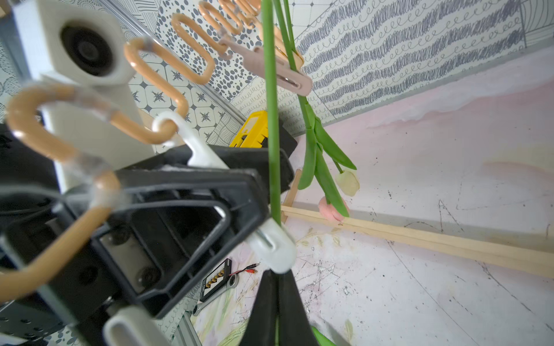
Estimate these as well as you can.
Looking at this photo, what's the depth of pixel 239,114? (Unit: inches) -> 34.9 inches
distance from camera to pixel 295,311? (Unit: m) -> 0.067 meters
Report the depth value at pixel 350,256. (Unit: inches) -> 14.6 inches
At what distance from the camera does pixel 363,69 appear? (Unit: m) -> 0.504 meters
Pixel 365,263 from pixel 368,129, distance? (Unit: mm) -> 318 millimeters
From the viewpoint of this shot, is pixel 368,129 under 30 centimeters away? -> No
